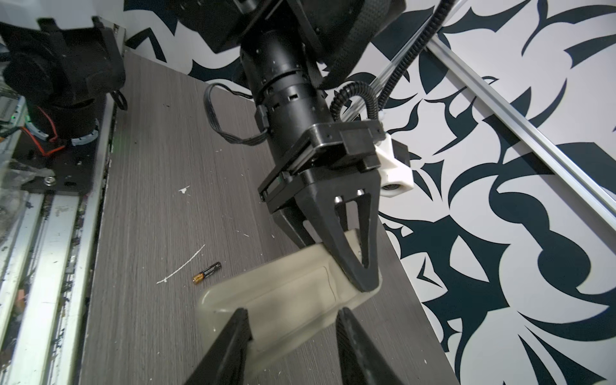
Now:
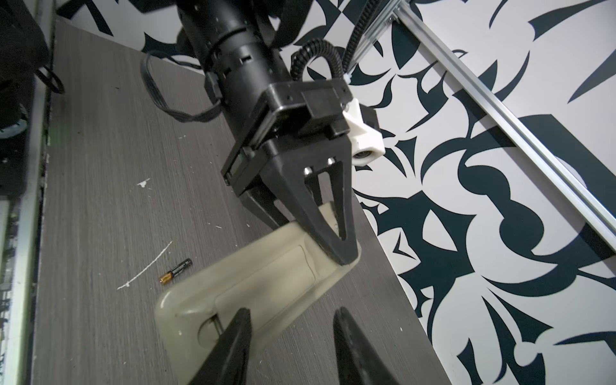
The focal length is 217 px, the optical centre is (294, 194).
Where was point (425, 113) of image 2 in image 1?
[453, 137]
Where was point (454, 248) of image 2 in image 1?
[486, 279]
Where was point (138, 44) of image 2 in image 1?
[186, 69]
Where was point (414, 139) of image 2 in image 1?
[441, 162]
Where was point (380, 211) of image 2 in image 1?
[404, 233]
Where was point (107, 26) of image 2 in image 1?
[163, 54]
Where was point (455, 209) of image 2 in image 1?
[486, 237]
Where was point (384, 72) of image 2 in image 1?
[410, 97]
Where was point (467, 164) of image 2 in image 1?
[499, 190]
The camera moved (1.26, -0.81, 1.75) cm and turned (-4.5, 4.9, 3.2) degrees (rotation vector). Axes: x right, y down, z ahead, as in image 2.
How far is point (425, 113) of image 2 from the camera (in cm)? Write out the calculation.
Same point in image 1: (453, 137)
Lens distortion: small
Corrected for the turn = (453, 137) rotated by (4.5, -4.9, -3.2) degrees = (426, 114)
Parallax in x = 426 - 425 = 1 px, too small to triangulate
Depth by eye ~ 62.3 cm
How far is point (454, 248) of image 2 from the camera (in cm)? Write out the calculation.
Same point in image 1: (486, 279)
Lens distortion: small
Corrected for the turn = (486, 279) rotated by (4.5, -4.9, -3.2) degrees = (455, 246)
Parallax in y = 246 - 248 = -2 px, too small to triangulate
Depth by eye ~ 58.0 cm
